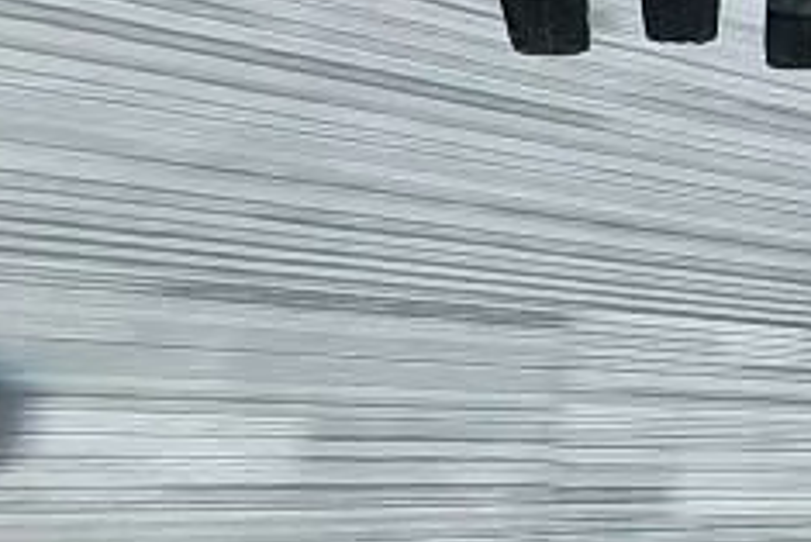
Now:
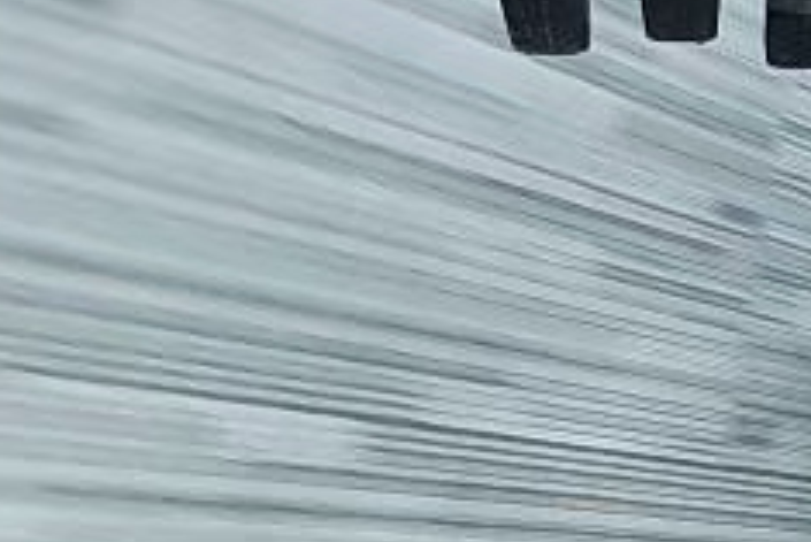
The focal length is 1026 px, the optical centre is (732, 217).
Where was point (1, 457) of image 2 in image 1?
[505, 365]
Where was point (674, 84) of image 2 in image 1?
out of view
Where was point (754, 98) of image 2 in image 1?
out of view
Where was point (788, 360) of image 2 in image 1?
out of view
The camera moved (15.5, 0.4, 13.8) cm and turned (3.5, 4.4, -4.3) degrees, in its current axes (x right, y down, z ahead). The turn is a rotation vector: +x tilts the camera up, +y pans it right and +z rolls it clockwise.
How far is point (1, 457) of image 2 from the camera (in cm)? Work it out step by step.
In image 1: (505, 365)
Lens distortion: small
Without the rotation = (505, 365) rotated by (-3.5, -4.4, 4.3) degrees = (405, 412)
Disparity in x = 405 − 1 = 404 px
Pixels from centre = 405 − 732 = -327 px
Depth = (focal length × move right − pixels from centre × move ahead) / disparity = (1026 × 15.5 − (-327) × 13.8) / 404 = (15903 − (-4512.6)) / 404 = 20415.6 / 404 = 50.5 cm
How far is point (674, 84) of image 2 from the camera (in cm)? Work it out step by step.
In image 1: out of view, so can't triangulate
Depth ≈ 79.0 cm
